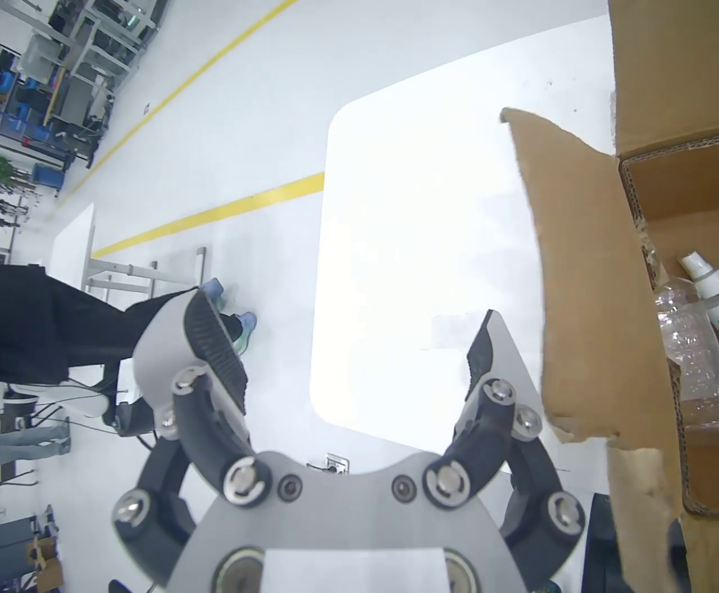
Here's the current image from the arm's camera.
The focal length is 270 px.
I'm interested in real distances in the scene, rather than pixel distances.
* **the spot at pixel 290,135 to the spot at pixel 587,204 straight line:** 1.68 m
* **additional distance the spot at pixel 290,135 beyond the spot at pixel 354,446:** 0.42 m
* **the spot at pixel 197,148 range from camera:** 2.03 m
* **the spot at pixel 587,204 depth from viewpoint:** 0.13 m
